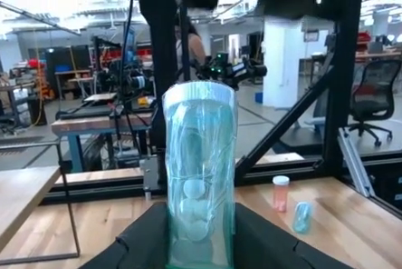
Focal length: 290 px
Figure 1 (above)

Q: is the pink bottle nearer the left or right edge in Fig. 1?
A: right
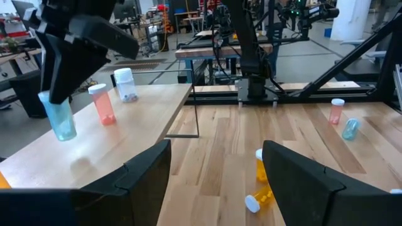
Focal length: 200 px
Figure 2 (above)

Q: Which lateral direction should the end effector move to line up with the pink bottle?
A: left
